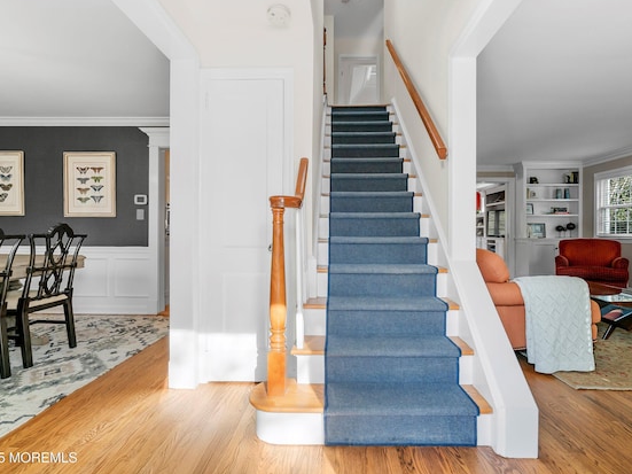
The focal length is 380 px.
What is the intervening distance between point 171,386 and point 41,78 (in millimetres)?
3231

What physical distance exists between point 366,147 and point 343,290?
6.35 ft

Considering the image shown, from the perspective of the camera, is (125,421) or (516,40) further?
(516,40)

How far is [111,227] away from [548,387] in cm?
484

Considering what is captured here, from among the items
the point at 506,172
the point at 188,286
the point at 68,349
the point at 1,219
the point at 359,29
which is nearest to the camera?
the point at 188,286

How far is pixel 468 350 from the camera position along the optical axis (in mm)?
2008

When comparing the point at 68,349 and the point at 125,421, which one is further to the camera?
the point at 68,349

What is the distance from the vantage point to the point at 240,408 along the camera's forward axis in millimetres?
2208

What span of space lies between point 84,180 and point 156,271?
57.2 inches

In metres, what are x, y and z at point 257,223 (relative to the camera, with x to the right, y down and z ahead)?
(-0.40, -0.09, 2.61)

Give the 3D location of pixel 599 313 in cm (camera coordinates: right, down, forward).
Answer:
(231, 62, 300)

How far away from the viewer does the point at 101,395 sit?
2.39m

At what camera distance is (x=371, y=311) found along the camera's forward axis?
2.27 meters

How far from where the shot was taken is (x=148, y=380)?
2.62m

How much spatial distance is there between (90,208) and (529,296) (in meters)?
4.91

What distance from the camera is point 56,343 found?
11.3ft

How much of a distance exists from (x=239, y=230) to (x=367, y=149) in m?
1.92

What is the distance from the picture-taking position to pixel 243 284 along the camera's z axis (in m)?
2.61

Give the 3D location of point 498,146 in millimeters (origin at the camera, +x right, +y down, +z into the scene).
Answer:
(3125, -1551, 6354)

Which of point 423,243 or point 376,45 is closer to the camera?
point 423,243

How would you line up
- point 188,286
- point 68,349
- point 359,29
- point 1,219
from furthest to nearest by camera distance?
1. point 359,29
2. point 1,219
3. point 68,349
4. point 188,286

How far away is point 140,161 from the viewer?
15.7 ft

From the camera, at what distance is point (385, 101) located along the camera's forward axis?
18.3 ft
